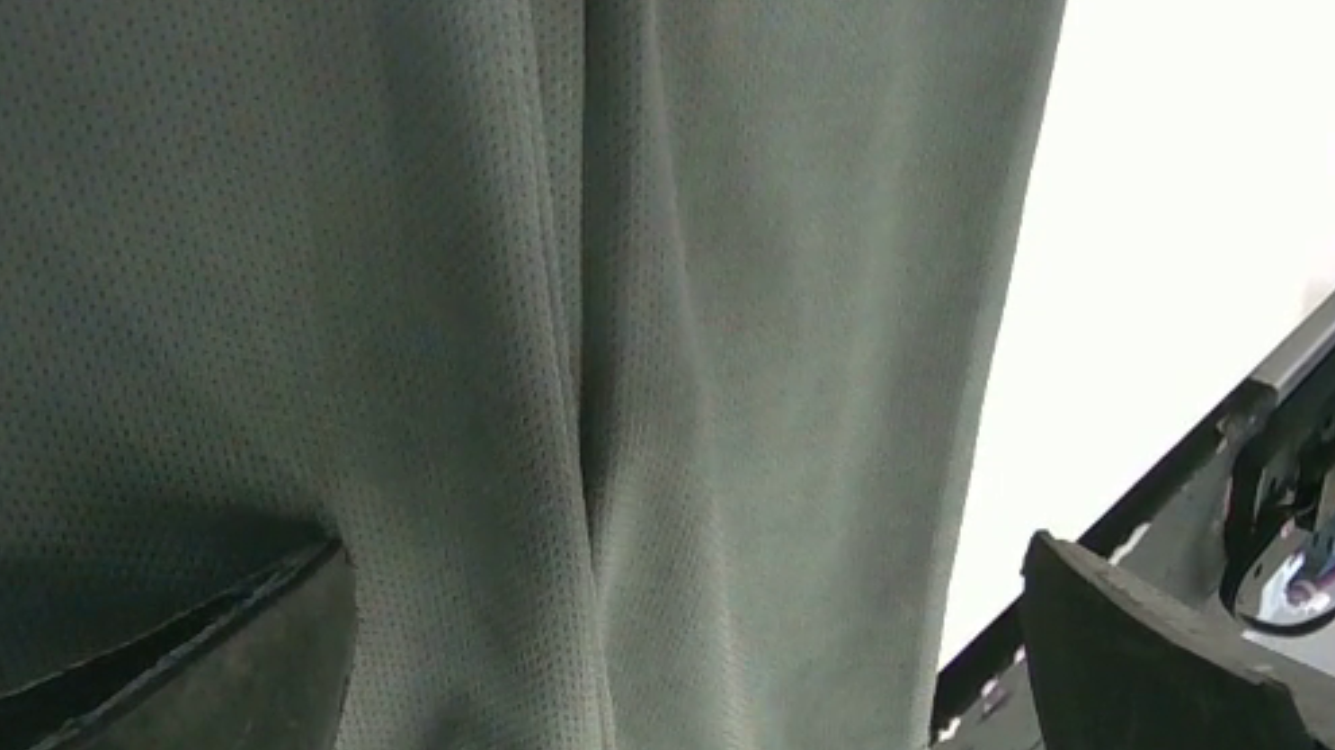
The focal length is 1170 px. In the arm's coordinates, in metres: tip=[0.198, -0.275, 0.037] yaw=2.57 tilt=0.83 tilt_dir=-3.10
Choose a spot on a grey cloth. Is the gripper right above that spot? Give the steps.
Grey cloth: pixel (238, 155)
Going straight down, the gripper lands at: (592, 506)
Gap right in the picture ≈ -0.039 m
Gap up in the picture ≈ 0.053 m
Picture right, in the arm's axes = (cos(yaw), sin(yaw)) = (cos(2.57), sin(2.57)) = (-0.841, 0.541)
Picture up, in the arm's axes = (-sin(yaw), cos(yaw)) = (-0.541, -0.841)
Move = gap right * picture right + gap up * picture up = -0.039 * (-0.841, 0.541) + 0.053 * (-0.541, -0.841) = (0.004, -0.066) m
New position = tip + move = (0.198, -0.275) + (0.004, -0.066) = (0.202, -0.341) m
Length of the move = sqrt(0.004^2 + (-0.066)^2) = 0.066 m
Lined up (within 0.02 m)? 0.066 >= 0.02, so no
